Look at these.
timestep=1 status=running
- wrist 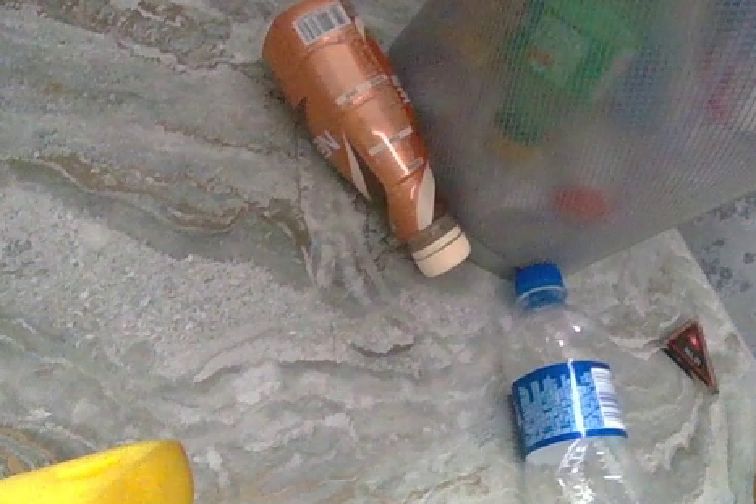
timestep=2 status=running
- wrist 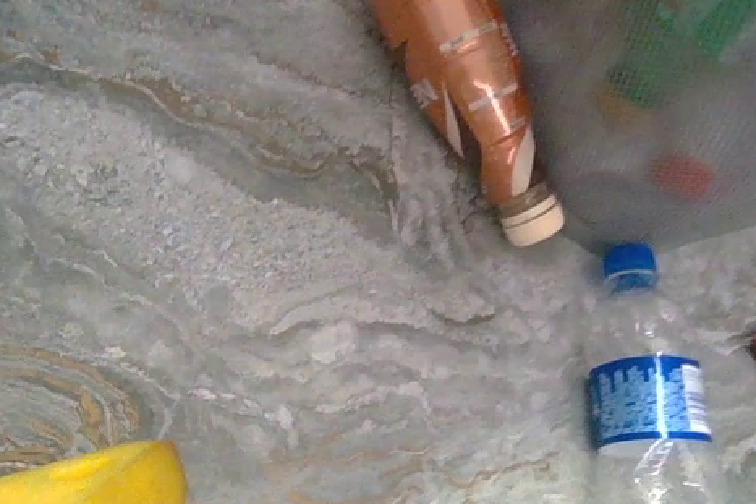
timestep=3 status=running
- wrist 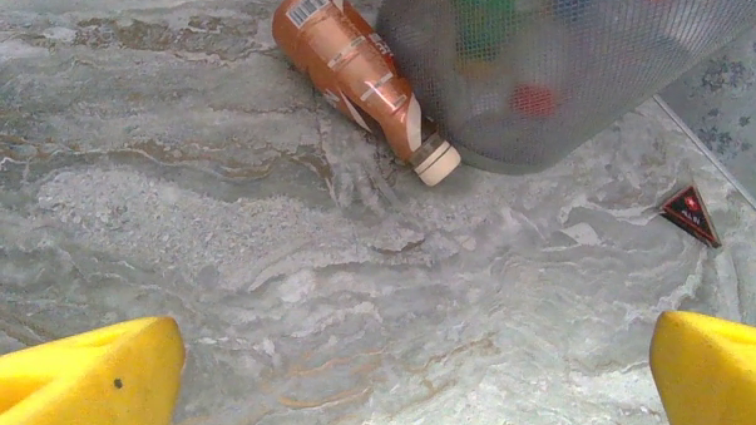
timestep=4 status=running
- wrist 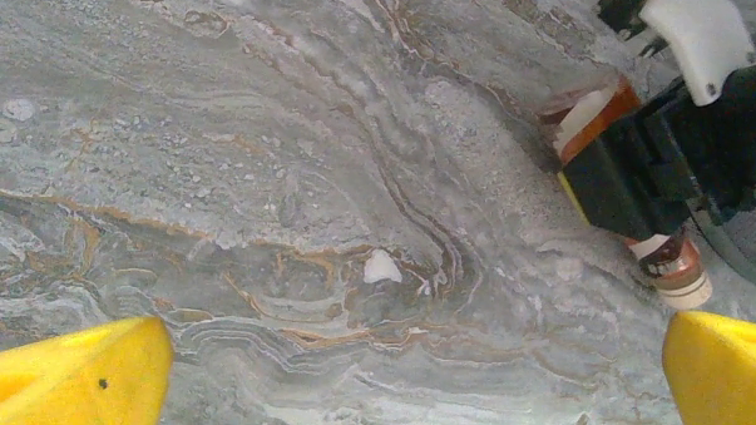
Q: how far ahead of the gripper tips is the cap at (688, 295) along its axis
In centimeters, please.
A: 17.7 cm
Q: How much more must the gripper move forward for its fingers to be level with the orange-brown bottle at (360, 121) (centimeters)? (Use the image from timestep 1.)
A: 26.0 cm
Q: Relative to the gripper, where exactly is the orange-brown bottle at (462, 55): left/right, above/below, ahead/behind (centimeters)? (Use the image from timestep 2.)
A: left 0.4 cm; up 1.8 cm; forward 24.2 cm
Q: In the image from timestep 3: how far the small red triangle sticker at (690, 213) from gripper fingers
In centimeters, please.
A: 44.3 cm
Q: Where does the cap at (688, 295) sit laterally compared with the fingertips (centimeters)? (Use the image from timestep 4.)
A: right 17.7 cm
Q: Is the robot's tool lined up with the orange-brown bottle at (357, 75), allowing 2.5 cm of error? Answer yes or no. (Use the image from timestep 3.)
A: no
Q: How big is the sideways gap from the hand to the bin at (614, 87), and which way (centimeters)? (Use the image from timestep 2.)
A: right 7.2 cm
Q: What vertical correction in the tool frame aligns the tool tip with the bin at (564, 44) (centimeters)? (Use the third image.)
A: up 0.7 cm
